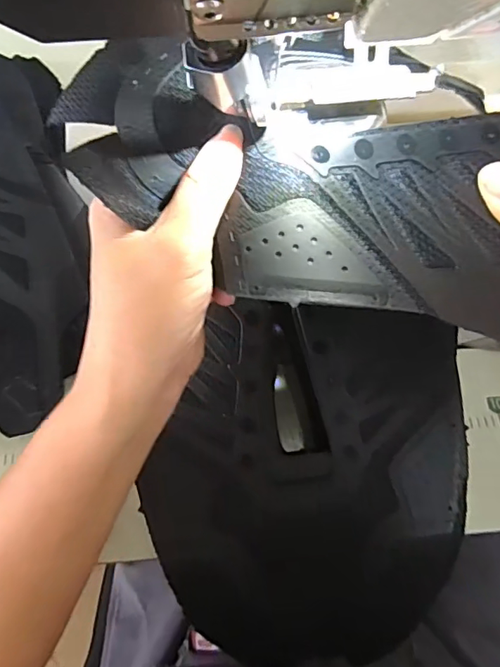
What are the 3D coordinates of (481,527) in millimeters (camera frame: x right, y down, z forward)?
(155, 126, 380)

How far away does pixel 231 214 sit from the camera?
198mm

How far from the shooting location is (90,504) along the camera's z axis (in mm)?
236

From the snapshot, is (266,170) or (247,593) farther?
(247,593)

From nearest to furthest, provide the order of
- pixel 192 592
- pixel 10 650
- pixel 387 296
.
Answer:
pixel 387 296 → pixel 10 650 → pixel 192 592

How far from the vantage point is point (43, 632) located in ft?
0.898

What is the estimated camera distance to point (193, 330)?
19.9 centimetres

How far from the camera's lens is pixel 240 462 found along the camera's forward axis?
29.4 cm

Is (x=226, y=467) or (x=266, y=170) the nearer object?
(x=266, y=170)

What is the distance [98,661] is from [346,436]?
1.128 feet

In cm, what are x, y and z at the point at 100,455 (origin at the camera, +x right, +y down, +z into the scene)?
(-6.1, 4.7, 21.5)

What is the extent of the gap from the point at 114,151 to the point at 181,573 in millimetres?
219

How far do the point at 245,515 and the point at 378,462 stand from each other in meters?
0.077

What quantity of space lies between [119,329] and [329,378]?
0.144 m

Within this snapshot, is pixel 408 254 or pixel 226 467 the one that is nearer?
pixel 408 254

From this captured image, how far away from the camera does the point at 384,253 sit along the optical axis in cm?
19.8

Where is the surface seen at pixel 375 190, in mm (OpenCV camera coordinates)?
(51, -59, 205)

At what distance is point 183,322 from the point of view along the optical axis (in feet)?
0.638

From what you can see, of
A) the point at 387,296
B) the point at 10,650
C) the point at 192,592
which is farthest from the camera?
the point at 192,592

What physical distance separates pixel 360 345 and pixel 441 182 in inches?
4.28

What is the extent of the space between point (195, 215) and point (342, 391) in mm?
150

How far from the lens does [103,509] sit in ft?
0.809

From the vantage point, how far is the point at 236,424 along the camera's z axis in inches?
11.70
